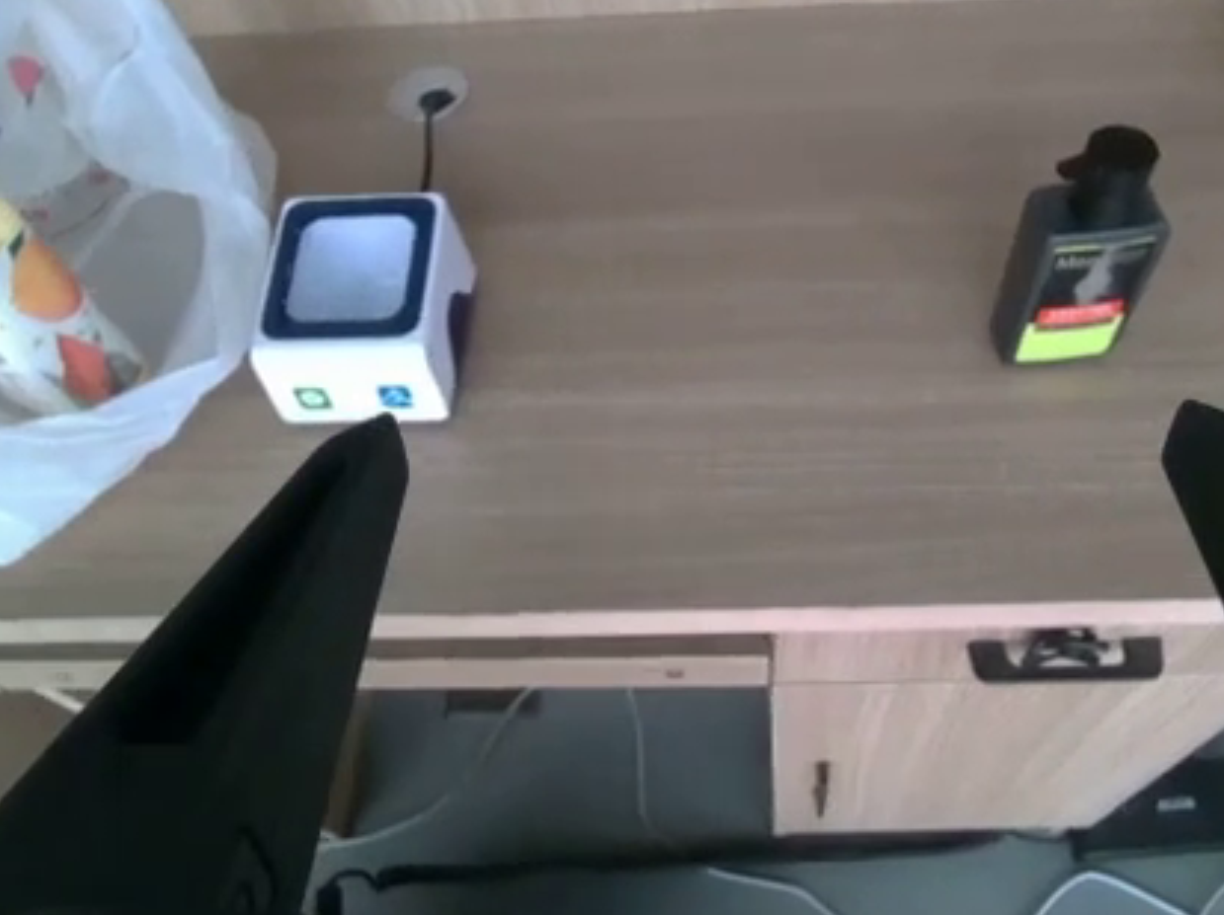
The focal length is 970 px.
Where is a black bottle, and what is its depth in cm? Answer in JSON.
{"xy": [1077, 259], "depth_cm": 45.0}
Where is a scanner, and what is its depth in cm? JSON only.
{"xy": [363, 312], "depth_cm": 49.6}
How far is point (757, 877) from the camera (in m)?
1.061
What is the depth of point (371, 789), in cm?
113.5
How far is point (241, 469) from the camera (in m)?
0.520
